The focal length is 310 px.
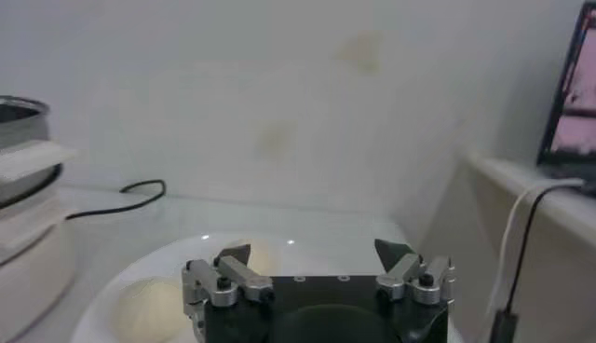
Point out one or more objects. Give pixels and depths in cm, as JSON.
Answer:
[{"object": "baozi", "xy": [149, 299], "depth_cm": 38.3}, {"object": "plate", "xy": [140, 261], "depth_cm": 42.5}]

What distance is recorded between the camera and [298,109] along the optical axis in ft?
1.886

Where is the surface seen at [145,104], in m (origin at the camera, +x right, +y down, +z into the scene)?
(-0.292, -0.137, 0.577)

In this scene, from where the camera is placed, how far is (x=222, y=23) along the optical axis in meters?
0.526

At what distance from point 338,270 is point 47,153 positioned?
0.409 m

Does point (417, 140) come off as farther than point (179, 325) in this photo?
Yes

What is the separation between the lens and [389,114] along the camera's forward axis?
22.67 inches

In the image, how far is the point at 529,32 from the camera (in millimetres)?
526

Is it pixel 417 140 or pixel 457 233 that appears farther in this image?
pixel 457 233

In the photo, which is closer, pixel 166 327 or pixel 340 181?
pixel 166 327

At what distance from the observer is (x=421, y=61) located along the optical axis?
0.543m

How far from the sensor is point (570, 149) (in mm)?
506

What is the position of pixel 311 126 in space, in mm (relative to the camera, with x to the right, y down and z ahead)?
(21, -97, 586)

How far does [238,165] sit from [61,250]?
0.317 meters

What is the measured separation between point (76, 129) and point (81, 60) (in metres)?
0.133

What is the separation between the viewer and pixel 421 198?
2.082 feet

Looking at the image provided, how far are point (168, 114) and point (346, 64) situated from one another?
34.6cm

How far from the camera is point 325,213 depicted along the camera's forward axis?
2.130 feet
